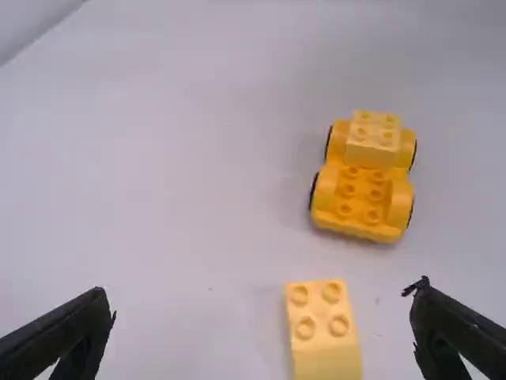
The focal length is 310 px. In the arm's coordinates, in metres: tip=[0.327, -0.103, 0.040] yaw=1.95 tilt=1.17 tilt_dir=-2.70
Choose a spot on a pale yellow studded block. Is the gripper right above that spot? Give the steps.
Pale yellow studded block: at (324, 338)
Going straight down, the gripper lands at: (282, 364)
Gap right in the picture ≈ 0.021 m
Gap up in the picture ≈ 0.006 m
Picture right, in the arm's axes = (cos(yaw), sin(yaw)) = (cos(1.95), sin(1.95)) = (-0.370, 0.929)
Picture up, in the arm's axes = (-sin(yaw), cos(yaw)) = (-0.929, -0.370)
Move = gap right × picture right + gap up × picture up = 0.021 × (-0.370, 0.929) + 0.006 × (-0.929, -0.370) = (-0.013, 0.017) m
New position = tip + move = (0.327, -0.103) + (-0.013, 0.017) = (0.314, -0.086) m
Distance to move = √((-0.013)² + 0.017²) = 0.021 m
Lined up (within 0.02 m)? 0.021 ≥ 0.02, so no
